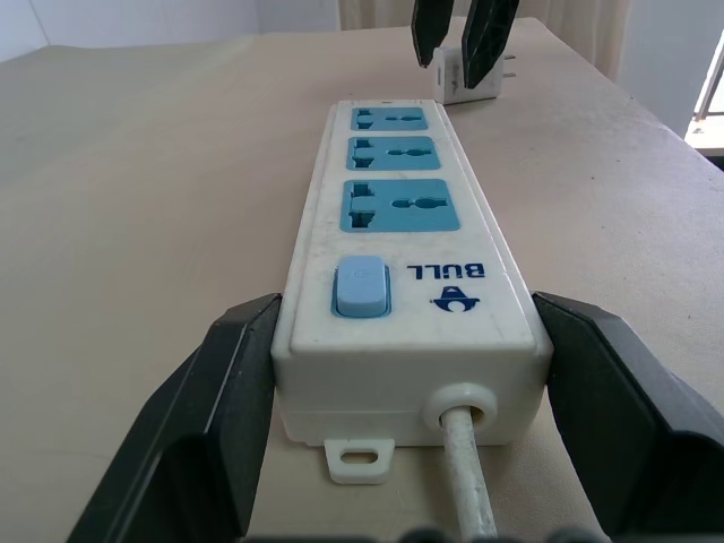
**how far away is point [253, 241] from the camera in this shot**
The depth is 0.182 meters.

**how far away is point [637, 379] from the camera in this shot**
The depth is 0.065 meters.

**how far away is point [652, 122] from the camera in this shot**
The depth is 0.261 meters.

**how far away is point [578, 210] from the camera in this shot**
The depth is 0.185 meters.

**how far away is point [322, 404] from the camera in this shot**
The depth is 0.096 meters.

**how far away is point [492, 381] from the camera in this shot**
The depth is 0.091 meters.

